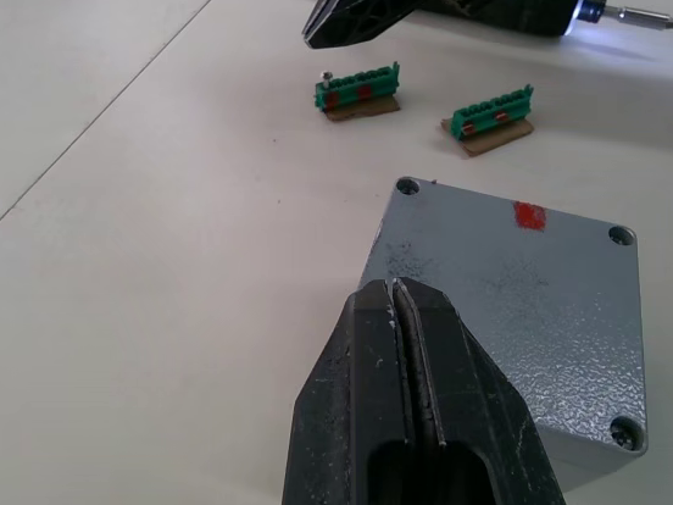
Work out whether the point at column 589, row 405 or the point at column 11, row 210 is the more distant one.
The point at column 11, row 210 sits farther back.
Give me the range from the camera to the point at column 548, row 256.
0.129m or so.
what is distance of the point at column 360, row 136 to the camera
It's 0.233m away.
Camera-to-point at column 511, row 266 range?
Depth: 0.127m.
